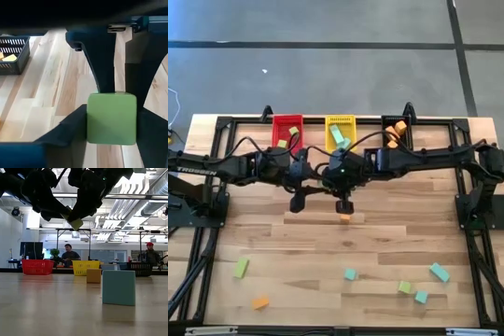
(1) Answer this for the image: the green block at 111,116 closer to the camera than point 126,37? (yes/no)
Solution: Yes
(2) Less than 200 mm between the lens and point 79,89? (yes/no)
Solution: No
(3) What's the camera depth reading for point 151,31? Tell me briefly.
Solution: Point 151,31 sits about 92 mm away.
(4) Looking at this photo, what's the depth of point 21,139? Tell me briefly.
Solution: 277 mm, roughly.
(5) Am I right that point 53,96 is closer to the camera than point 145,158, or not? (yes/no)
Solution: No
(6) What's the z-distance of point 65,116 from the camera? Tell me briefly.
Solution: Around 304 mm.
